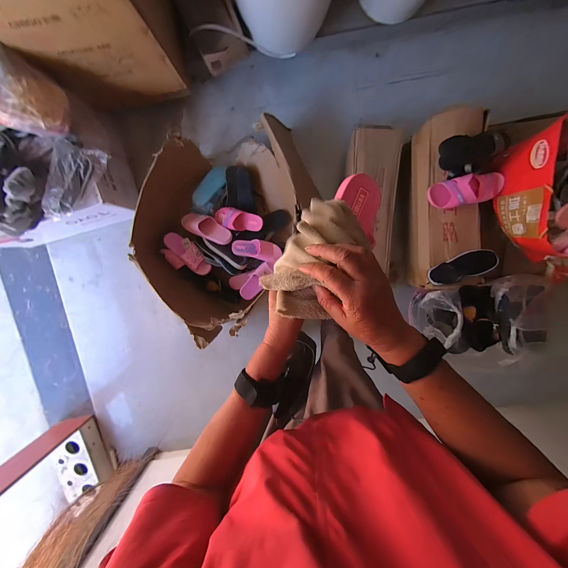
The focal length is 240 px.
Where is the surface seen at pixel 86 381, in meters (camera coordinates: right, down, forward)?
(-1.044, 0.516, 1.277)

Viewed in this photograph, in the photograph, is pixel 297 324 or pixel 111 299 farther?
pixel 111 299

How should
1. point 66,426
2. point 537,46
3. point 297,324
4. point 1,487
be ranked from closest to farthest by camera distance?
point 297,324
point 537,46
point 1,487
point 66,426

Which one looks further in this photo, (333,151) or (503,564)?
(333,151)

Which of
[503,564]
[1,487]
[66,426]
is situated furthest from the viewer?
[66,426]

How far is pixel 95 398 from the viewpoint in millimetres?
1304

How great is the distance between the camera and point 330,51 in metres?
1.008

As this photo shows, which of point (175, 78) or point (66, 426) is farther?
point (66, 426)

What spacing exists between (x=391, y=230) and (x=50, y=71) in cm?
130.8

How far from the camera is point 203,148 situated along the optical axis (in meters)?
1.118

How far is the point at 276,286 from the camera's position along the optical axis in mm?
328

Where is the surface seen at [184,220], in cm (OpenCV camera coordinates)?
(-45.9, -29.2, 111.4)

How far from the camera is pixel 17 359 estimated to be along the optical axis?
4.076 ft

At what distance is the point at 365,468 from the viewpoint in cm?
22.7

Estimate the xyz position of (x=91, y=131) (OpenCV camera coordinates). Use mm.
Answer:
(-751, -594, 946)

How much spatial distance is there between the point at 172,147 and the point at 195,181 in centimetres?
16.9

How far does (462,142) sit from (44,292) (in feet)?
6.511

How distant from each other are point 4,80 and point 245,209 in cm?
79.9

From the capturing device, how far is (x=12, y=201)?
85.5 centimetres

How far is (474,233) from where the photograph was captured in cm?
90.2

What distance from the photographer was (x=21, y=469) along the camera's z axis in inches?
39.86

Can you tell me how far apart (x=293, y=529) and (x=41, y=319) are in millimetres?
1649

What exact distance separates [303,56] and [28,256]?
62.99 inches
